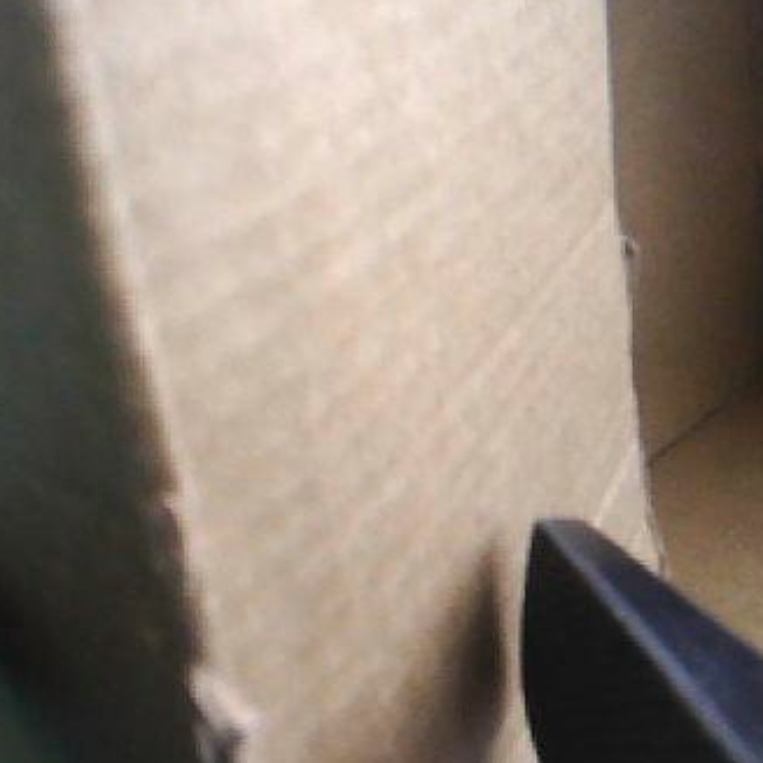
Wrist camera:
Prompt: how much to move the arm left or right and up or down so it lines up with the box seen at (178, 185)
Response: left: 0.6 centimeters, then up: 5.2 centimeters

